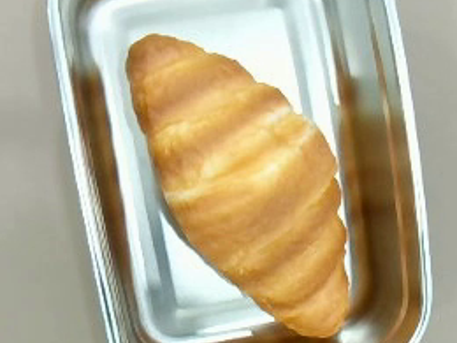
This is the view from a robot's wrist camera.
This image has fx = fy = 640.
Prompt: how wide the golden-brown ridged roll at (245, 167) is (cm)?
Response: approx. 6.9 centimeters

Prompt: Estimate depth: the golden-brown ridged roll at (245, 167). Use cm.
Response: approx. 24.9 centimeters

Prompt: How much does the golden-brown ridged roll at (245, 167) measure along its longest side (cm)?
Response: approx. 13.5 centimeters

